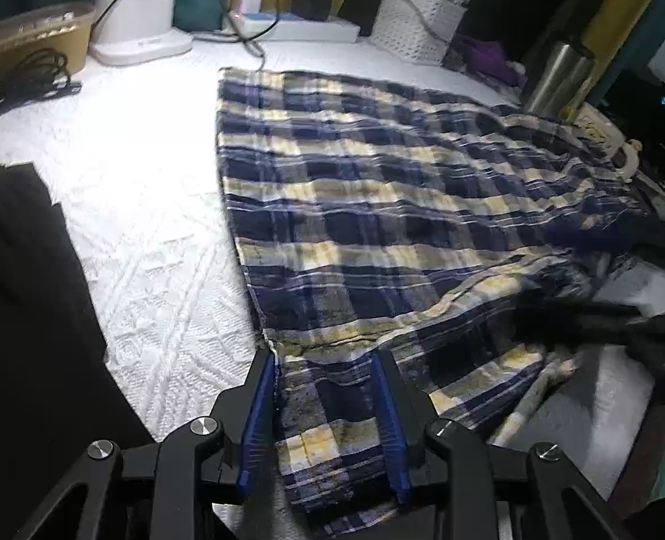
- depth from camera for the point at [326, 502]
- About 93 millimetres
- How far from the camera would you say the point at [190, 352] is?
- About 124 millimetres
- Need depth of the point at [320, 89] from the camera.
- About 257 millimetres
- Which one is closer to the lens, the point at [513, 208] or the point at [411, 469], in this image?
- The point at [411, 469]
- Tell me: the point at [408, 275] or the point at [310, 487], which is nearer the camera?
- The point at [310, 487]
